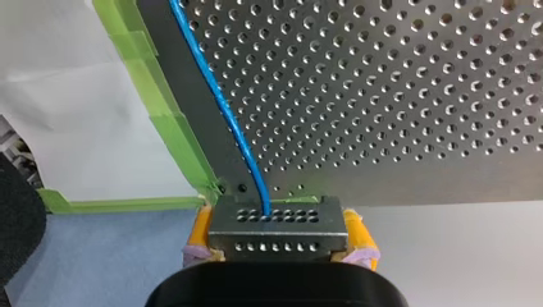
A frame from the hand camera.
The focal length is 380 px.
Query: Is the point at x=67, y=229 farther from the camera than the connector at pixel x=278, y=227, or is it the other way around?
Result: The point at x=67, y=229.
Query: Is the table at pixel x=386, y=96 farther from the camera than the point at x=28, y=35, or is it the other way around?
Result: The point at x=28, y=35.
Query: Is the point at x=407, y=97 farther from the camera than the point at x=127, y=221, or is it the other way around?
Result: The point at x=127, y=221.
